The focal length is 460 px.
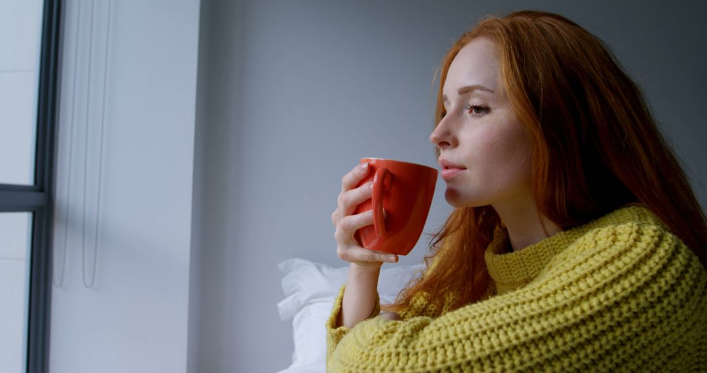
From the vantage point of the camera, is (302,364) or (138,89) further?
(138,89)

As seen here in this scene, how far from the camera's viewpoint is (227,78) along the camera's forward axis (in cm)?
186

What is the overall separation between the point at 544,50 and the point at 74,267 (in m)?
1.71

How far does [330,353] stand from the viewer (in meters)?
0.66

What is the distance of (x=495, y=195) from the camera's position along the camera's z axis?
60cm

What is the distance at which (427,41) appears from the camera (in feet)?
6.15

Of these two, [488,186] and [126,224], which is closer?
[488,186]

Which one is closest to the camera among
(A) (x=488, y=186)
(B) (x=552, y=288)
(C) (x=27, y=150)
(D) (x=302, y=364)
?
(B) (x=552, y=288)

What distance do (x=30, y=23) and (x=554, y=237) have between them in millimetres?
1803

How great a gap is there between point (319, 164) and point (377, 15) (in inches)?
25.4

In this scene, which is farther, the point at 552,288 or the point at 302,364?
the point at 302,364

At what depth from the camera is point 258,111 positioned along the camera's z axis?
6.12 feet

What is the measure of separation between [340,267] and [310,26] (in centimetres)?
98

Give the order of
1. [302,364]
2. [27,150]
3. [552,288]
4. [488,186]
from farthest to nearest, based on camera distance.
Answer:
[27,150] → [302,364] → [488,186] → [552,288]

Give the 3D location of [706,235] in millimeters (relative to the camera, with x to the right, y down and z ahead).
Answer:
(457, 63, 603)

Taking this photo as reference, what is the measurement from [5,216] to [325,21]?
4.35ft

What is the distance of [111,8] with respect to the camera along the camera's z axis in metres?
1.68

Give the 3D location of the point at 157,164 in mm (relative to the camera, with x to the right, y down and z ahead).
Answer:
(-706, -79, 1673)

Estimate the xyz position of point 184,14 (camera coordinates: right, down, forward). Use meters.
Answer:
(-0.61, -0.63, 1.69)

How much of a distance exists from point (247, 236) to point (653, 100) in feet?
5.77

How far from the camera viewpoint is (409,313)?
771 millimetres

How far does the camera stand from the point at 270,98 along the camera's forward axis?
187 centimetres

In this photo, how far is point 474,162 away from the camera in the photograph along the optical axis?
596 mm
